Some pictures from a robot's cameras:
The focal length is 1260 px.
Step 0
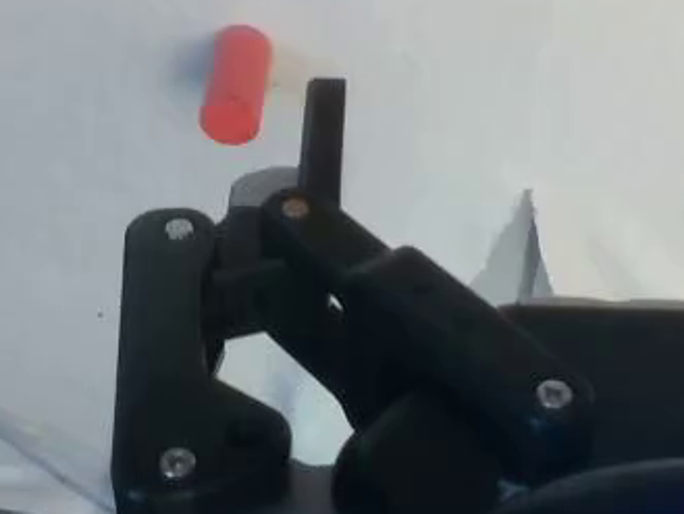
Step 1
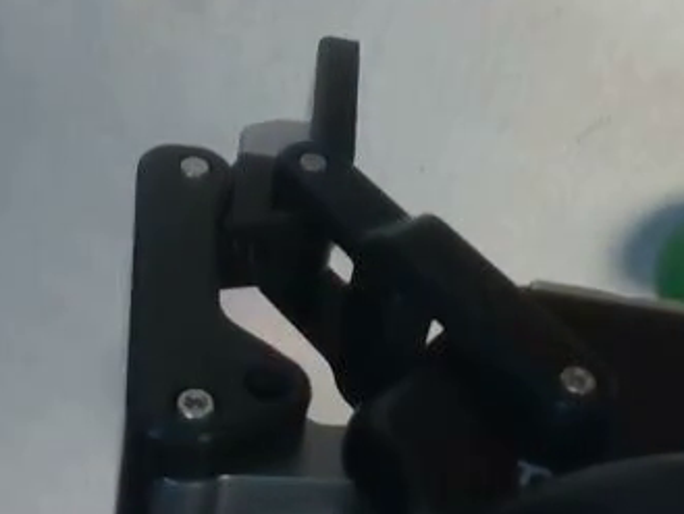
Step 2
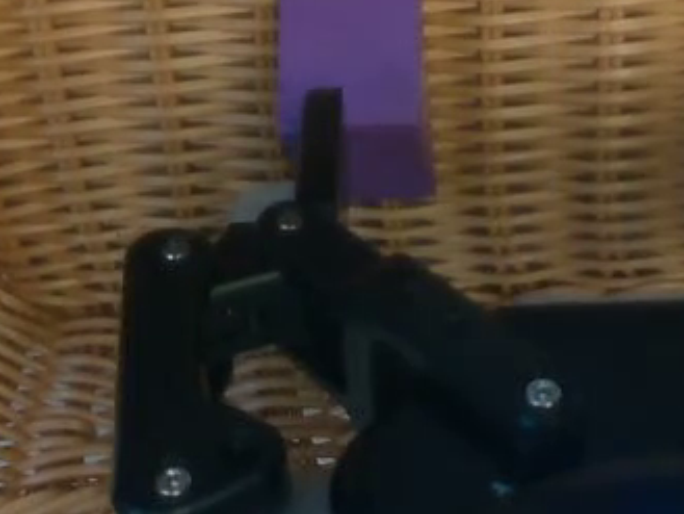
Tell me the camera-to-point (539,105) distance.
~11.5 inches
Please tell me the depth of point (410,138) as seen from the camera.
~10.1 inches
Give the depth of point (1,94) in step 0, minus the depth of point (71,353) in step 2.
14.6 inches
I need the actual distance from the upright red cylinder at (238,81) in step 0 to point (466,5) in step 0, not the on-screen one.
~4.6 inches
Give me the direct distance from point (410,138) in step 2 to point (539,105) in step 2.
~1.9 inches
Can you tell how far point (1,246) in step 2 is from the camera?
~12.3 inches
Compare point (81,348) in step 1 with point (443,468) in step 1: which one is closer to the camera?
point (443,468) in step 1
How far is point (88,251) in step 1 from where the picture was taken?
~17.2 inches
